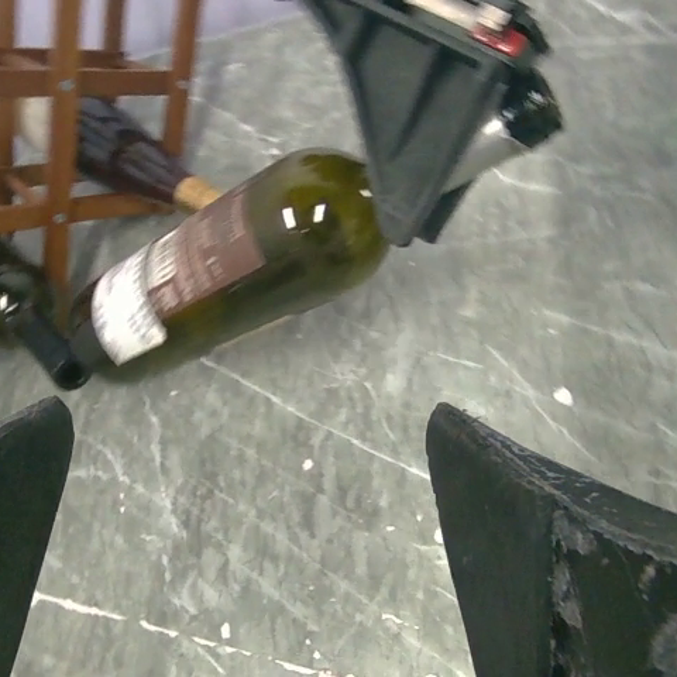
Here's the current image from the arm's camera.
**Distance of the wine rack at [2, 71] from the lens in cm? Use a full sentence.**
The distance between the camera and the wine rack at [2, 71] comes out to 43.1 centimeters.

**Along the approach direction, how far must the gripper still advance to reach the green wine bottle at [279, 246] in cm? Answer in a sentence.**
Ignoring sideways offset, the green wine bottle at [279, 246] is ahead of the fingertips along the tool axis by 13.4 centimeters.

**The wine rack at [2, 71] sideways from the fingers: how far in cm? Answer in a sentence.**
The lateral offset of the wine rack at [2, 71] from the gripper fingertips is 19.0 centimeters to the left.

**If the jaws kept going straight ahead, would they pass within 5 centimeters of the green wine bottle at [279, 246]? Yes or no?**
no

